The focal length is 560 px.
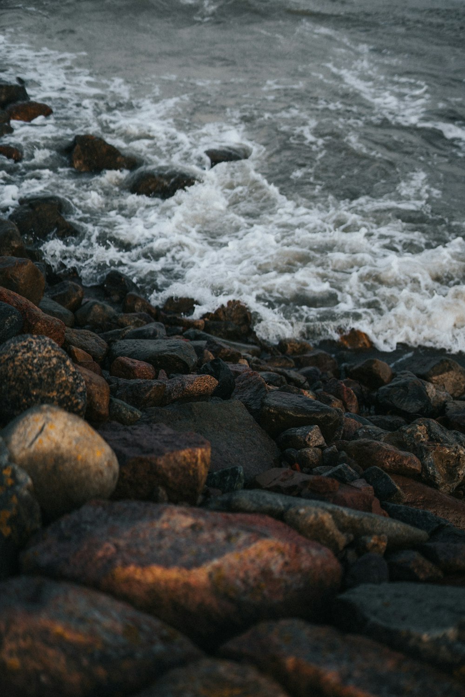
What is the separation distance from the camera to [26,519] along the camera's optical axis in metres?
2.10

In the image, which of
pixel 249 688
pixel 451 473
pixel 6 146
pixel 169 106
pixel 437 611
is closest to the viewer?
pixel 249 688

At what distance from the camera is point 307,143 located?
35.2ft

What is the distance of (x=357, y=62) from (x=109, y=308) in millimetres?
13056

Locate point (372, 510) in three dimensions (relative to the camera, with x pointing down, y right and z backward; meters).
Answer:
(0.89, 0.77, -3.05)

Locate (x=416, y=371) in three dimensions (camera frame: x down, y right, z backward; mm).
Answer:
(242, 1973, -5957)

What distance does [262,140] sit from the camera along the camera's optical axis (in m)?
10.7

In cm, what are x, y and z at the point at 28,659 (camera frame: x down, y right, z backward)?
(83, -55, -149)

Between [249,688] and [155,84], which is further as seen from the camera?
[155,84]

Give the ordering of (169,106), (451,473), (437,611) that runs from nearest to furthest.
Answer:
1. (437,611)
2. (451,473)
3. (169,106)

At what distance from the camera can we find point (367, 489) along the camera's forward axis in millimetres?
3240

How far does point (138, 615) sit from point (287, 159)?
9.54 metres

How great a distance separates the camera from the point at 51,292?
599 cm

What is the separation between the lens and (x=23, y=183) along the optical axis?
332 inches

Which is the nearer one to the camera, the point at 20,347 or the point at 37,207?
the point at 20,347

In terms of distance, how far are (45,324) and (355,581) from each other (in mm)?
2523

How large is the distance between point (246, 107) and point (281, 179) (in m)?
3.53

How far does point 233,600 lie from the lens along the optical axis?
191 centimetres

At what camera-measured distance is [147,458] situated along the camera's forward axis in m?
2.53

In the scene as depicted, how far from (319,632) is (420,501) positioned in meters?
2.10

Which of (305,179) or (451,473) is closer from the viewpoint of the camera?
(451,473)

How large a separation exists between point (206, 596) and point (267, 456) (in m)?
1.72

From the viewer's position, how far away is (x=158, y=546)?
197 cm
